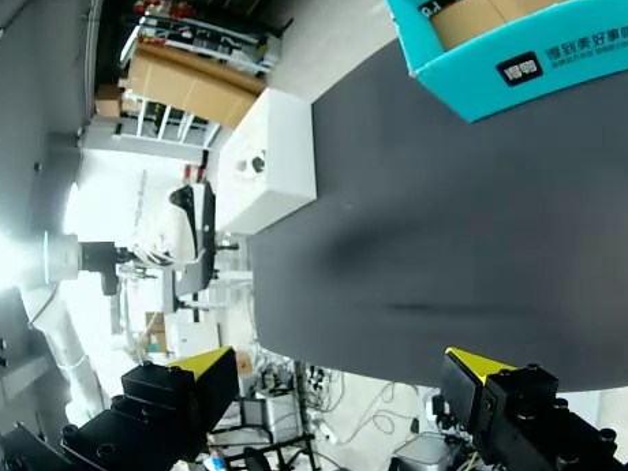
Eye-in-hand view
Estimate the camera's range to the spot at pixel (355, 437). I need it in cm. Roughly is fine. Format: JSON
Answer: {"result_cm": 151}
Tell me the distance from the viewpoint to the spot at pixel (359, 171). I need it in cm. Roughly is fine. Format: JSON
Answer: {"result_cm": 59}
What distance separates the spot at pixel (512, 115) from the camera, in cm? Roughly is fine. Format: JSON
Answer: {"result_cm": 33}
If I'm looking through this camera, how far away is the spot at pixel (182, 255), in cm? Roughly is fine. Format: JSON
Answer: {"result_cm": 42}
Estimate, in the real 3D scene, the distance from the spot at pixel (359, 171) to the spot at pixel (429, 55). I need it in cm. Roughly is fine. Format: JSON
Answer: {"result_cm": 29}
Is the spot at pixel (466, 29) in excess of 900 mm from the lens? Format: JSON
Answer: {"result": false}
